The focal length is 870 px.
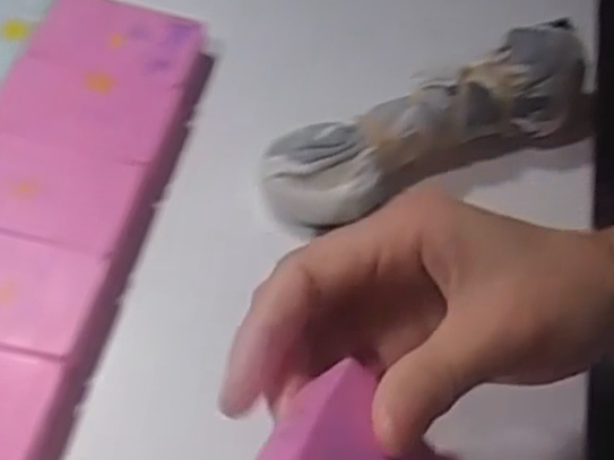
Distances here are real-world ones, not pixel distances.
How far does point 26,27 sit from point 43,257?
132 mm

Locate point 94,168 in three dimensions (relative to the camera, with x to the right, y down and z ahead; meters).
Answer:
(-0.086, -0.025, 0.357)

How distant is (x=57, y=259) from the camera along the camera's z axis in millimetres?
330

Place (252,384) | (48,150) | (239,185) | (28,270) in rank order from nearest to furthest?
1. (252,384)
2. (28,270)
3. (48,150)
4. (239,185)

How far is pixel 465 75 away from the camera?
374 mm

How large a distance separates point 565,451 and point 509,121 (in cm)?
14.2

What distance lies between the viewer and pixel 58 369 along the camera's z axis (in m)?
0.31

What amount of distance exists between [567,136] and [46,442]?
258mm

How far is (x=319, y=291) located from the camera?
242 mm

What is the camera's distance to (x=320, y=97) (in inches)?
30.86

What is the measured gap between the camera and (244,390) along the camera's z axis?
0.774ft

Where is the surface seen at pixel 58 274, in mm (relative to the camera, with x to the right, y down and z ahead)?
(-92, 16, 327)

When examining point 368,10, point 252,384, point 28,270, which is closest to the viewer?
point 252,384

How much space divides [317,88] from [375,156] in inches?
16.76

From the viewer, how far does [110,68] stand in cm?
38.5

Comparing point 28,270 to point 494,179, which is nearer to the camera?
point 28,270

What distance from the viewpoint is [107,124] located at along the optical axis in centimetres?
36.8

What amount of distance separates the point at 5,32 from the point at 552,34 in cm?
24.5

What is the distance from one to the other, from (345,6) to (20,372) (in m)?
0.47

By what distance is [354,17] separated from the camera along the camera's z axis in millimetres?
695

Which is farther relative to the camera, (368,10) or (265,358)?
(368,10)

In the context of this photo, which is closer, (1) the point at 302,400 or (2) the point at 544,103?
(1) the point at 302,400

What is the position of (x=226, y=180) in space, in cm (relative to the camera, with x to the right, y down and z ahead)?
(-7.5, -4.7, 81.8)
